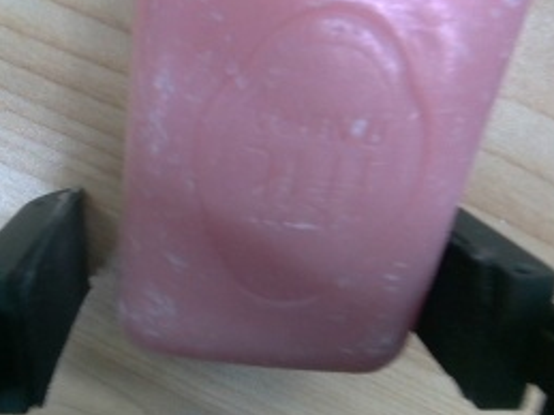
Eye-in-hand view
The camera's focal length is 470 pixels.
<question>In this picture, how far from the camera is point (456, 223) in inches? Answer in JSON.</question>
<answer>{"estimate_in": 3.3}</answer>
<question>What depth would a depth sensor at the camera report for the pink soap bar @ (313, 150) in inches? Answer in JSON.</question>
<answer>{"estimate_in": 2.5}</answer>
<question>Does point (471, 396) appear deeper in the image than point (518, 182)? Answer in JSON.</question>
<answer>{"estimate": false}</answer>
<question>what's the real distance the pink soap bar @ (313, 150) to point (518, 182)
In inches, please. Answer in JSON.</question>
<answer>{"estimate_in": 2.5}</answer>
